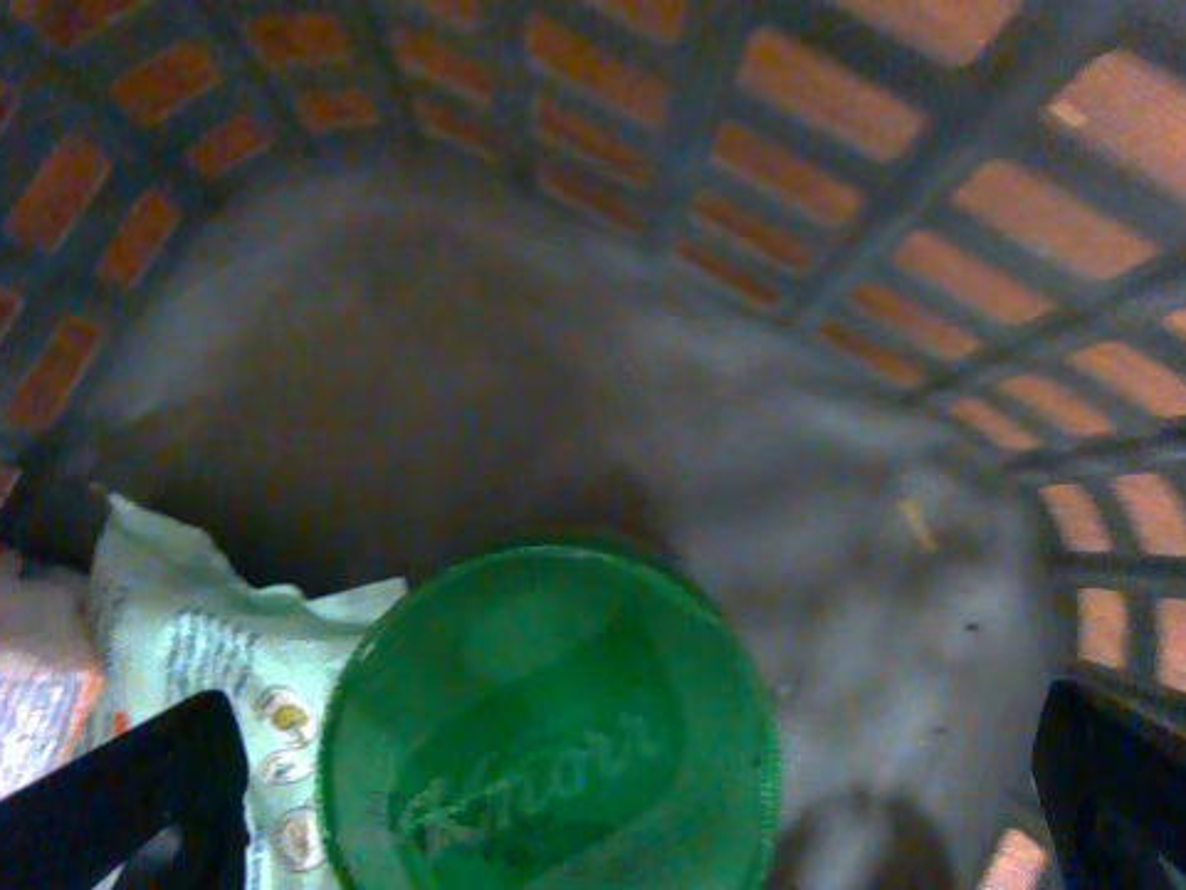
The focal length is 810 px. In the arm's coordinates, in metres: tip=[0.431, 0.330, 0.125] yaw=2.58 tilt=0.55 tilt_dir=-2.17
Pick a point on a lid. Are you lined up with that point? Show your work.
Lid: pixel (552, 750)
Spot straight below the gripper: (632, 696)
Error right in the image ≈ -0.011 m
Error up in the image ≈ -0.008 m
Image right, in the arm's axes = (cos(yaw), sin(yaw)) = (cos(2.58), sin(2.58)) = (-0.846, 0.533)
Image up, in the arm's axes = (-sin(yaw), cos(yaw)) = (-0.533, -0.846)
Move = error right · image right + error up · image up = -0.011 · (-0.846, 0.533) + (-0.008) · (-0.533, -0.846) = (0.014, 0.001) m
Goal = tip + move = (0.431, 0.330) + (0.014, 0.001) = (0.445, 0.331) m
Length of the move = √(0.014² + 0.001²) = 0.014 m
Lined up (within 0.02 m)? 0.014 < 0.02, so yes
